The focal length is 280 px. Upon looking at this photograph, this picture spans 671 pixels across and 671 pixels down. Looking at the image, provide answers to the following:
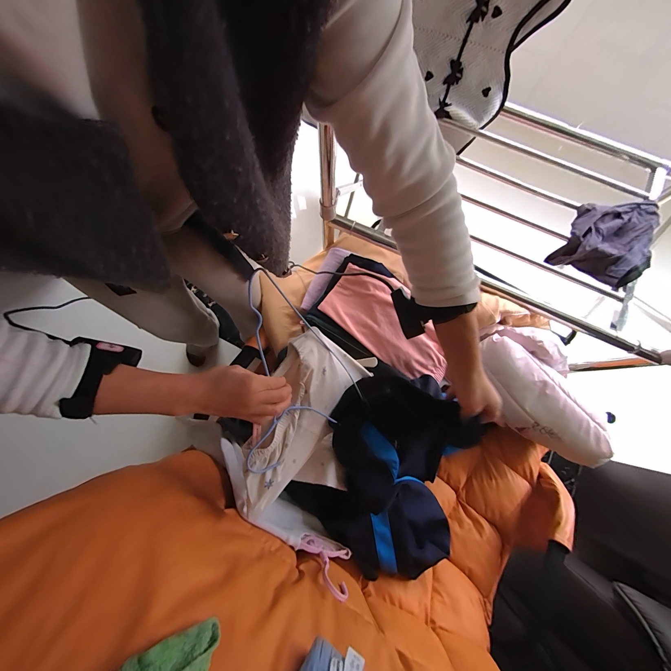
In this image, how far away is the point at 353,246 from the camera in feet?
3.072

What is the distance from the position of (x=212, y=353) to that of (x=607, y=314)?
1.365 metres

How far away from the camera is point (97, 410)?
315mm

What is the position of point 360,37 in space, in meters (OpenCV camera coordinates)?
(0.016, -0.187, 0.178)

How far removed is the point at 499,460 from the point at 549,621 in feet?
1.564

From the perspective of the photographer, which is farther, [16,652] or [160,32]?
[16,652]

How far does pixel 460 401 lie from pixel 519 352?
0.407 meters

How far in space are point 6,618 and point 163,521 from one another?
143 mm

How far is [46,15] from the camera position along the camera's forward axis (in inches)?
4.70

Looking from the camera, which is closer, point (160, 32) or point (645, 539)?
point (160, 32)

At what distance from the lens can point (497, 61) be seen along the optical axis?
2.588 ft

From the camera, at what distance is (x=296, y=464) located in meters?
0.487

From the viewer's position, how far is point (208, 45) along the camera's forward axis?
14.9cm

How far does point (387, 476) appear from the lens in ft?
1.804

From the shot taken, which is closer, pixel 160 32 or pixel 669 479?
pixel 160 32

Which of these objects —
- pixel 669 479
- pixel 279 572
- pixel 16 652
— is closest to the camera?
pixel 16 652

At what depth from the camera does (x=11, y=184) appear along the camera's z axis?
16.4 cm

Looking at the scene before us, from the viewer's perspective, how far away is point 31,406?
10.84 inches

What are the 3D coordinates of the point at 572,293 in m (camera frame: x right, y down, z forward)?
(0.710, -0.125, 0.852)

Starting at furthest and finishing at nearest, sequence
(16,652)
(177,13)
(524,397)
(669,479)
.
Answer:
(669,479) > (524,397) > (16,652) > (177,13)

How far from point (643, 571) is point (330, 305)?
1.222 m

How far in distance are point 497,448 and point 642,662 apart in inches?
18.91

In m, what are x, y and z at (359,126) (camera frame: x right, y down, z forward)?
(0.019, -0.162, 0.221)
